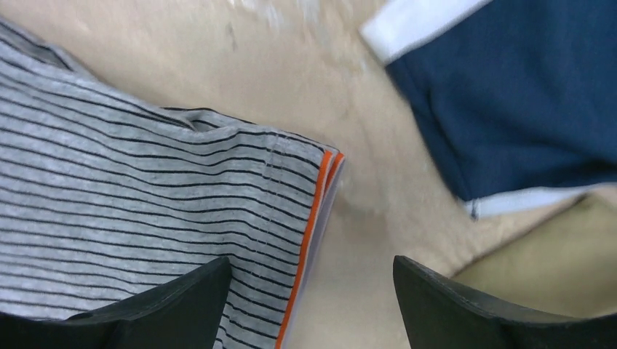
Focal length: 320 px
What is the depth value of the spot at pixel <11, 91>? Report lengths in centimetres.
~12.4cm.
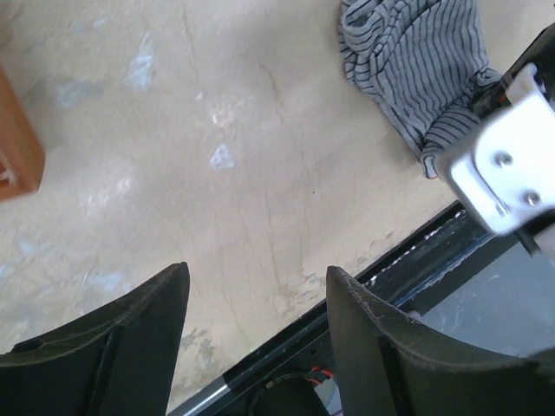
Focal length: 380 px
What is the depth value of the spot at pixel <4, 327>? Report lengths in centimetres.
~22.8cm.
